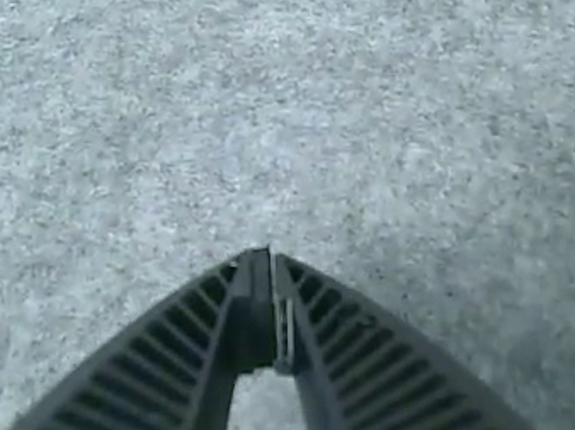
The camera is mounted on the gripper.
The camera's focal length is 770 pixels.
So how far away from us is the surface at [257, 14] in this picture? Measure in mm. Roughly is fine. 154
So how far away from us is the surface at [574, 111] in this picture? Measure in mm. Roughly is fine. 155
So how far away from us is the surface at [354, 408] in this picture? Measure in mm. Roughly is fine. 95
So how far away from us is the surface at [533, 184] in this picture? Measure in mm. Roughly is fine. 150
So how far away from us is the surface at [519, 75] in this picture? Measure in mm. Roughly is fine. 155
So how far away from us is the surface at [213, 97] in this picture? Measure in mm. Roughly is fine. 149
